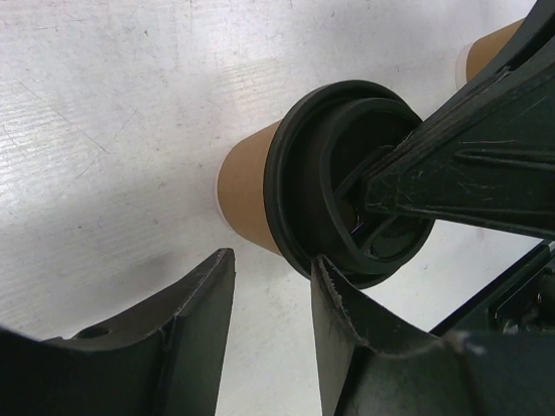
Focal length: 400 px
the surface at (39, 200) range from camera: 0.185 m
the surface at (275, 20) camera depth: 0.250 m
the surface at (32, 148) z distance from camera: 0.183 m
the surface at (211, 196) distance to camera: 0.230 m
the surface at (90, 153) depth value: 0.196 m
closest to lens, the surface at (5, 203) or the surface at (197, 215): the surface at (5, 203)
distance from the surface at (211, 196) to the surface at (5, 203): 0.099 m
